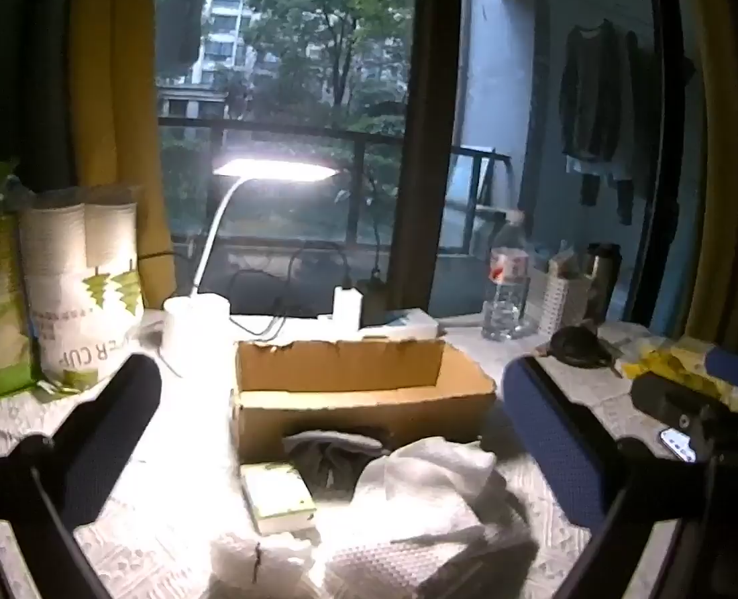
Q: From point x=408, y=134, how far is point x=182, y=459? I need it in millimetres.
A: about 640 millimeters
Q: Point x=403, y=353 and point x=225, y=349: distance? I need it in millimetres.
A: about 233 millimeters
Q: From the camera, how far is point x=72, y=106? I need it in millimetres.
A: about 386 millimeters
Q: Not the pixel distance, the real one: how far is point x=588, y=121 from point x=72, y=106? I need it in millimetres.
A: about 1800 millimeters
